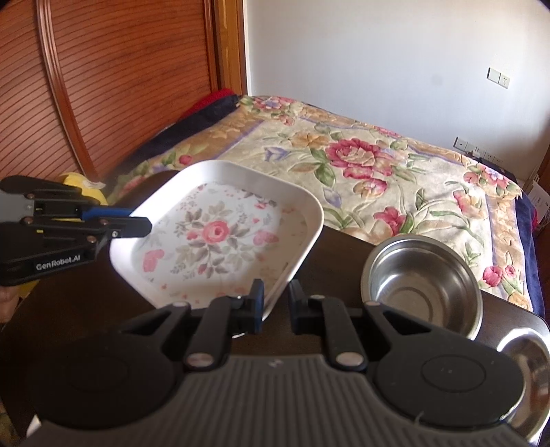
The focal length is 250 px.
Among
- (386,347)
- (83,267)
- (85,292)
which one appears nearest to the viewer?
(386,347)

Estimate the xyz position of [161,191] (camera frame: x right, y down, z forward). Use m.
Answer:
(-0.098, -0.031, 0.200)

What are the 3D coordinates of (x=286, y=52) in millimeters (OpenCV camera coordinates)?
(77, -1333, 1625)

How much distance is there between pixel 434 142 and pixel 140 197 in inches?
73.91

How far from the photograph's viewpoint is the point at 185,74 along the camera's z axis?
34.02 inches

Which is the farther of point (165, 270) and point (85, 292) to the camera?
point (85, 292)

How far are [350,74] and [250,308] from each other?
1893 mm

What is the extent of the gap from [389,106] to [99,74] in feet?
5.658

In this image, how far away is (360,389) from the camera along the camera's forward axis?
0.045m

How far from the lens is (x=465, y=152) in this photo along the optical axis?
1419 mm

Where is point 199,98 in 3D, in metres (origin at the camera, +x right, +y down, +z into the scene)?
(-0.344, -0.575, 0.999)

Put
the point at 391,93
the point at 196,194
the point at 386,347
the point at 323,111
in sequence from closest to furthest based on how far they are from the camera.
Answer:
the point at 386,347
the point at 196,194
the point at 323,111
the point at 391,93

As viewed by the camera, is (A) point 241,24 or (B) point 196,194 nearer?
(B) point 196,194

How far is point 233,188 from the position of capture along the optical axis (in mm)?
221

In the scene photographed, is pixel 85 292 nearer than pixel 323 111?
Yes

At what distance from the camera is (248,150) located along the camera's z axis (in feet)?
2.872

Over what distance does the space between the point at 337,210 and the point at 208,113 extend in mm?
677

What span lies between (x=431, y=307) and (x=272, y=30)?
2.065m

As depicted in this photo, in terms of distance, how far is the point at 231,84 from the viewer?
180.5 centimetres

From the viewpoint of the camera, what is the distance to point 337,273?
0.262 m

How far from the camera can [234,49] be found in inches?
63.95

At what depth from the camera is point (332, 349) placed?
0.200ft

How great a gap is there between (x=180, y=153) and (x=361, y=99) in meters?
1.429
